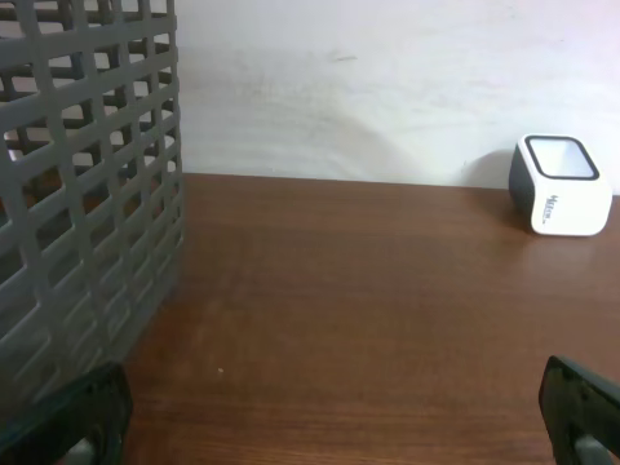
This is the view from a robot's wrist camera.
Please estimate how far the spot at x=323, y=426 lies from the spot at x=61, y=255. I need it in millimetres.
184 millimetres.
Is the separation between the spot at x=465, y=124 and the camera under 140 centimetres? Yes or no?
Yes.
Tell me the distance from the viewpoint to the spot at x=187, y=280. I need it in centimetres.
41.6 centimetres.
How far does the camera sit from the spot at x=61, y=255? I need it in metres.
0.218 metres.
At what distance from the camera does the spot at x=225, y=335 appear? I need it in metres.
0.348 metres.
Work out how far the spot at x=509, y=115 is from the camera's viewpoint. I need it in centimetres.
56.2 centimetres.
